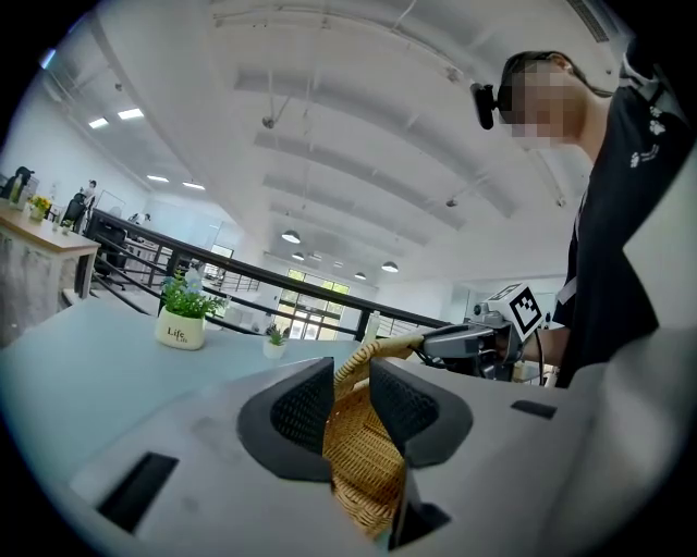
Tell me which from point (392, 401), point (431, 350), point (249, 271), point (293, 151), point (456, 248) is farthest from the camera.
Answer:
point (456, 248)

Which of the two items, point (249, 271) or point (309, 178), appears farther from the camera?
point (309, 178)

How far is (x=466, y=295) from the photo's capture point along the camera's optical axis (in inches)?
182.88

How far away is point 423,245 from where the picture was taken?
5295mm

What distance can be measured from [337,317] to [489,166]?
7.146m

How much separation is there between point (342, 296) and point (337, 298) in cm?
4.0

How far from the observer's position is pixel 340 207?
456.0 centimetres

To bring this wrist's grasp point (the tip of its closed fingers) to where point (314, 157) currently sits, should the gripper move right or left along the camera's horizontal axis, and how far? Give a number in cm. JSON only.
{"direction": "left", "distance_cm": 81.2}

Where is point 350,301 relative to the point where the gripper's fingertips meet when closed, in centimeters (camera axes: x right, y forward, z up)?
(-1.9, 97.8, -10.4)

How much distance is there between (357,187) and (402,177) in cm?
113.5

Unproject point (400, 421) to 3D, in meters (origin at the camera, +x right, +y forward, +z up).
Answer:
(0.025, 0.068, -0.075)

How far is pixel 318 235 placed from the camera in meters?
5.906

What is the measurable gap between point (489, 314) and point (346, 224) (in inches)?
211.29

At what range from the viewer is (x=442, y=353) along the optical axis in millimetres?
196

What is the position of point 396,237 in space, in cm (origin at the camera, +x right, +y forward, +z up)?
(150.6, 531.3, 136.1)

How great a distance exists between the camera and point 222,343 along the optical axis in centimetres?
38.4

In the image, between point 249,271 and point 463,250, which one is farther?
point 463,250

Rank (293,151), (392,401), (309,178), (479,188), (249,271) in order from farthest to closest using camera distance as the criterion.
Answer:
(309,178) → (293,151) → (479,188) → (249,271) → (392,401)

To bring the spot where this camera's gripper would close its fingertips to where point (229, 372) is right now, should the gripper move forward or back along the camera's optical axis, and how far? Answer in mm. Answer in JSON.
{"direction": "forward", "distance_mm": 169}

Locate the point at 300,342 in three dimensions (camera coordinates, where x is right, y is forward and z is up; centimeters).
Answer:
(-21.9, 65.3, -27.1)

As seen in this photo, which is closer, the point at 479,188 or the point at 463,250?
the point at 479,188

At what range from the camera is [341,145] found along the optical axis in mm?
2672

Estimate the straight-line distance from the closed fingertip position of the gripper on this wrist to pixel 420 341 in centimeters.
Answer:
14.8

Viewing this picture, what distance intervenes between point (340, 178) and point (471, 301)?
5168 millimetres

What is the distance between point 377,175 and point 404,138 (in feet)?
4.260

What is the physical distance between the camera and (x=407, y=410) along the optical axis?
0.219 ft

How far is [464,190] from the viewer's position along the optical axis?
2759 millimetres
